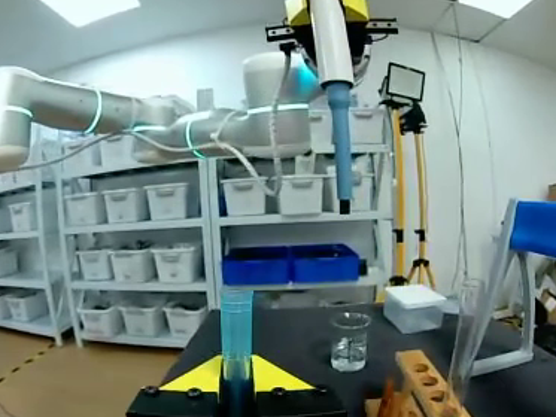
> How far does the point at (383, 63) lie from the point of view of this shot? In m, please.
It's roughly 2.42 metres from the lens.
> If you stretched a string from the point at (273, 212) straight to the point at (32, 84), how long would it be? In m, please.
Around 1.69 metres.
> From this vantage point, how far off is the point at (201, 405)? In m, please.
Roughly 0.07 metres.
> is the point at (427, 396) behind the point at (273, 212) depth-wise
No
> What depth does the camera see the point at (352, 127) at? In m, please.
The camera is 1.91 metres from the point at (352, 127).
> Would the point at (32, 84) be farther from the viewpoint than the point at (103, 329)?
No
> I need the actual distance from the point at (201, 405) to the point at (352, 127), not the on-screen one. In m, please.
approx 1.99 metres
